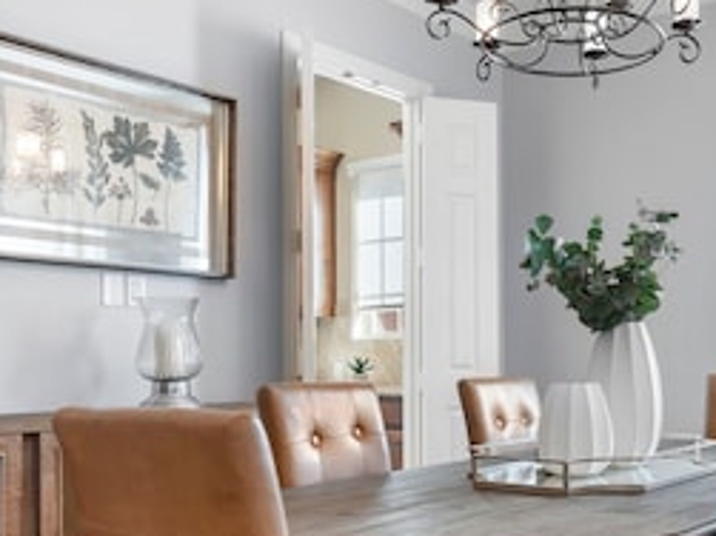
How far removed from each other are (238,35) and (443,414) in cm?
181

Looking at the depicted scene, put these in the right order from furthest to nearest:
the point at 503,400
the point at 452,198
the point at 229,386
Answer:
1. the point at 452,198
2. the point at 229,386
3. the point at 503,400

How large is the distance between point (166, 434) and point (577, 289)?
116cm

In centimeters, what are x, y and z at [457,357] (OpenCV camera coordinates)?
(47, 42, 427)

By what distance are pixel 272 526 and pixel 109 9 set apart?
8.72ft

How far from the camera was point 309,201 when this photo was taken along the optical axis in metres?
3.74

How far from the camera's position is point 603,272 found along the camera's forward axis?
6.77ft

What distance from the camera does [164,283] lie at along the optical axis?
351 cm

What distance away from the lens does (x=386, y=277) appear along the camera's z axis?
19.7 ft

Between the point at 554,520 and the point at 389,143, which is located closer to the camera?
the point at 554,520

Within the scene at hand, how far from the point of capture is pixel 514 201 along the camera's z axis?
4943mm

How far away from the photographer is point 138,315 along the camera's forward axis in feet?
11.2

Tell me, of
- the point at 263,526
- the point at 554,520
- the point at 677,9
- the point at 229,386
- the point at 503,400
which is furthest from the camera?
the point at 229,386

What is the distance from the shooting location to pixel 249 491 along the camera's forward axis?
1.16 metres

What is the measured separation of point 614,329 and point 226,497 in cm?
124

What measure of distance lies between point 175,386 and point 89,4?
4.29 ft

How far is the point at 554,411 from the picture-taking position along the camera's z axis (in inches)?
79.5

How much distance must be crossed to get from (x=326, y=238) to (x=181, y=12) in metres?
2.61

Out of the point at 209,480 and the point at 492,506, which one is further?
the point at 492,506

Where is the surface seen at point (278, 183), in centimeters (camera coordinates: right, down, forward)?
(-30, -33, 391)

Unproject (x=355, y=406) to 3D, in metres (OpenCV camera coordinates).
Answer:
(0.00, 0.40, 2.63)

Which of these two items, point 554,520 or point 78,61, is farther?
point 78,61

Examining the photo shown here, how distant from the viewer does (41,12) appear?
3.25 meters
